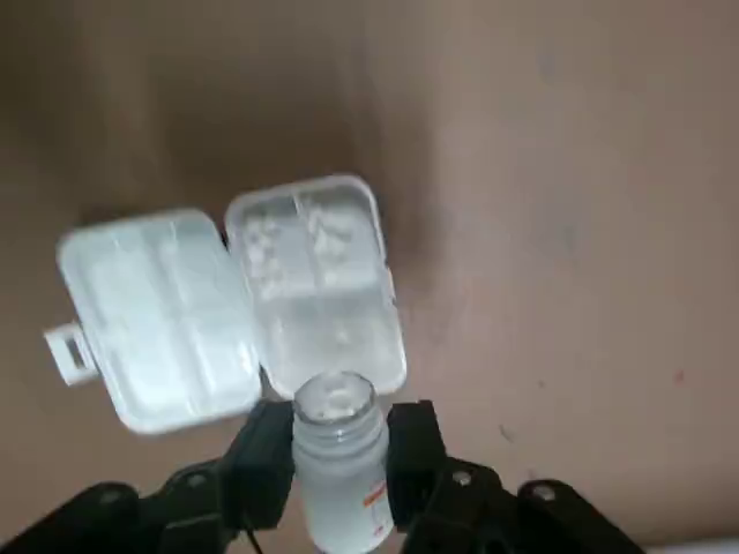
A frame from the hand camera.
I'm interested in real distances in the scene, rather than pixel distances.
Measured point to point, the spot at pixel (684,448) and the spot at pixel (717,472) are 3cm apart.
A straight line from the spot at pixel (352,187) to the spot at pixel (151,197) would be 11cm long.
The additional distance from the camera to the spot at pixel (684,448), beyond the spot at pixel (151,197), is 4cm.
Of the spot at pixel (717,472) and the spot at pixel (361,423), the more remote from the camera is the spot at pixel (717,472).
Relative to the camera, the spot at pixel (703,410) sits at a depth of 26cm.
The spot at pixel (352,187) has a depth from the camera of 20cm.
